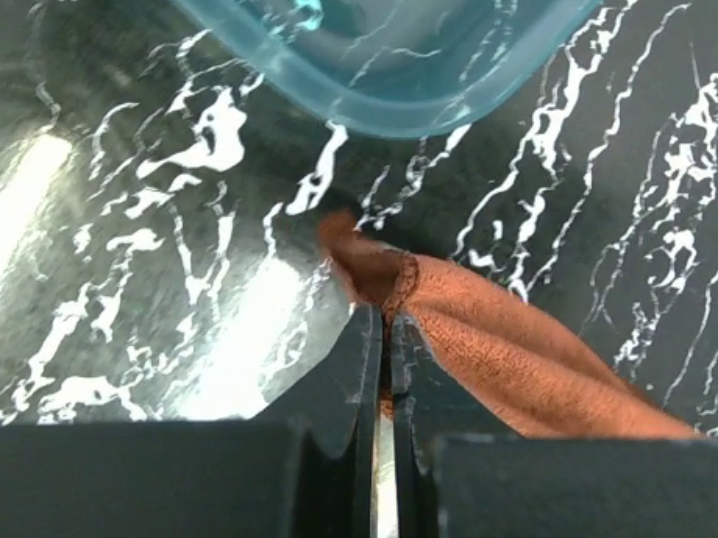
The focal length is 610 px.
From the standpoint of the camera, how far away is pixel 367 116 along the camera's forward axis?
9.48 inches

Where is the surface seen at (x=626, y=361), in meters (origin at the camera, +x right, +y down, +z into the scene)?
(0.179, 0.062, 0.397)

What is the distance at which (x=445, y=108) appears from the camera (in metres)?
0.25

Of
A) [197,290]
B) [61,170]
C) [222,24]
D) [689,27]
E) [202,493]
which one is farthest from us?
[689,27]

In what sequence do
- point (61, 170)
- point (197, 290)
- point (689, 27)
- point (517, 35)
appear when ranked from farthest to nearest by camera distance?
point (689, 27), point (517, 35), point (197, 290), point (61, 170)

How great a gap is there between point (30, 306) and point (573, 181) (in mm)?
300

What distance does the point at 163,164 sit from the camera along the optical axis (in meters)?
0.30

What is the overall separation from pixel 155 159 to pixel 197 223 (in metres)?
0.04

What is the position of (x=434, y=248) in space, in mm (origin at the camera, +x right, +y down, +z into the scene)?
(43, -12, 344)

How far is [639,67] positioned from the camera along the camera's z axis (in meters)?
0.36

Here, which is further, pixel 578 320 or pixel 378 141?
pixel 578 320

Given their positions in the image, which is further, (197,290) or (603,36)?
(603,36)

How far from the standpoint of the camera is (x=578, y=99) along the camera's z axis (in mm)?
353

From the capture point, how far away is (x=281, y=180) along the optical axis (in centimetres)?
31.3

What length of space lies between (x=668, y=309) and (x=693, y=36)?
17.9 cm

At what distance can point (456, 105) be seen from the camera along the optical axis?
25.1 cm

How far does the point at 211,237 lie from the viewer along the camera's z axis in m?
0.31

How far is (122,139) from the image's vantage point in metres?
0.29

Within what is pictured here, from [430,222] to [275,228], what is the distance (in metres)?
0.09

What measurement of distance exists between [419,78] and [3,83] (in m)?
0.20

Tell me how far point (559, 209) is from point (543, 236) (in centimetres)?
1.9

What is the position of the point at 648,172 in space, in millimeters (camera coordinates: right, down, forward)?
(186, -62, 376)

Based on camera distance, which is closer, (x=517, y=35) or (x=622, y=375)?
(x=517, y=35)
